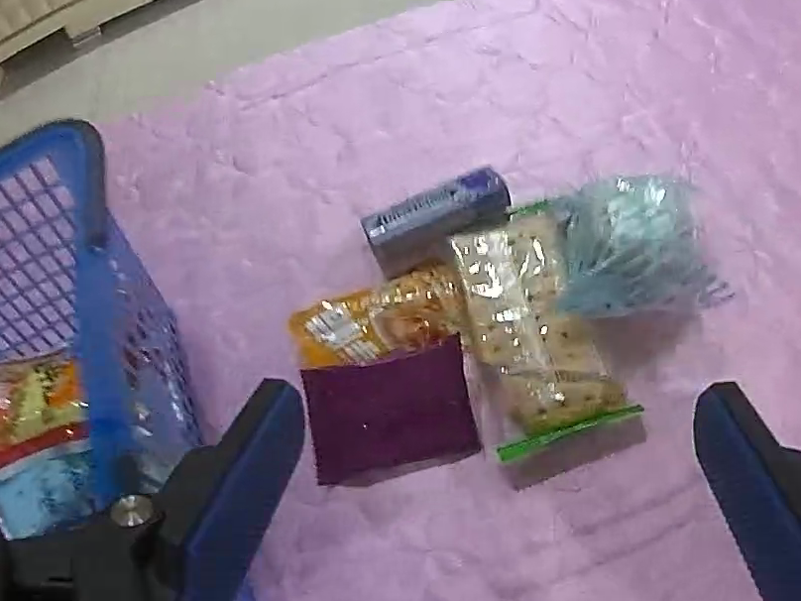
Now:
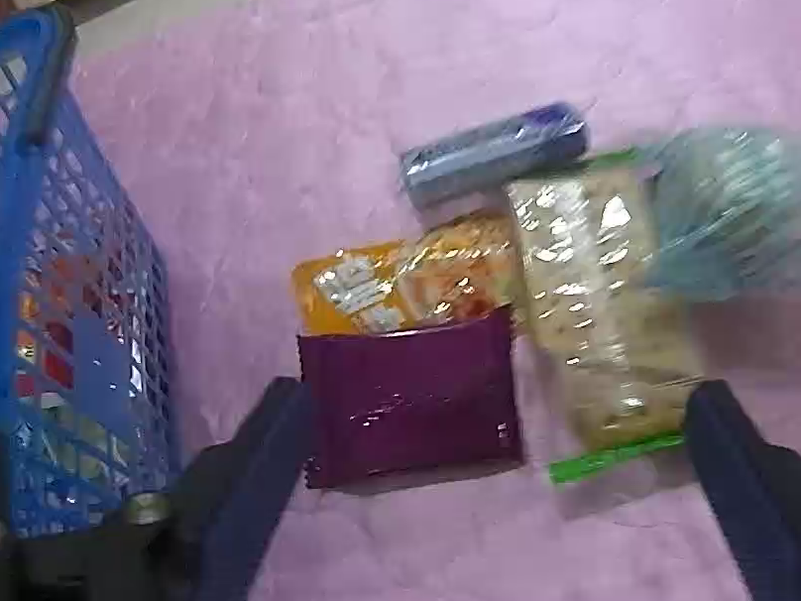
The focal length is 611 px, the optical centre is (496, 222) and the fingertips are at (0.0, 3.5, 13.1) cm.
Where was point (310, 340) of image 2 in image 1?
[310, 372]
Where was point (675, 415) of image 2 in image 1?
[590, 405]
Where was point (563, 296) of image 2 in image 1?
[498, 322]
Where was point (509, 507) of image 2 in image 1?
[471, 483]
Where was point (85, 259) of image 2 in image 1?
[116, 324]
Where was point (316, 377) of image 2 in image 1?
[316, 399]
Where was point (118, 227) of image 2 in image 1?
[139, 295]
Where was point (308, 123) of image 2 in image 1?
[282, 194]
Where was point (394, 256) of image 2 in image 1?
[365, 302]
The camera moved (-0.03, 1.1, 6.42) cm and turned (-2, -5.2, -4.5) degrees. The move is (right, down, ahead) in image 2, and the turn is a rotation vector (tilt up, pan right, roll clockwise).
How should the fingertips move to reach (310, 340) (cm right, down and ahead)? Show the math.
In image 1: (310, 372)
Lens distortion: too large to triangulate
Depth ≈ 18.9 cm
Right of the camera ≈ -6.0 cm
Down from the camera ≈ 3.8 cm
Offset = (right, down, depth) − fingertips = (-6.0, 3.8, 18.9) − (0.0, 3.5, 13.1) = (-6.0, 0.3, 5.8) cm
Between the fingers? no
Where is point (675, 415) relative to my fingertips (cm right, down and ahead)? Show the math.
In image 1: (590, 405)
Lens distortion: too large to triangulate
Depth ≈ 17.2 cm
Right of the camera ≈ 5.4 cm
Down from the camera ≈ 5.8 cm
Offset = (right, down, depth) − fingertips = (5.4, 5.8, 17.2) − (0.0, 3.5, 13.1) = (5.4, 2.3, 4.1) cm
Between the fingers? no
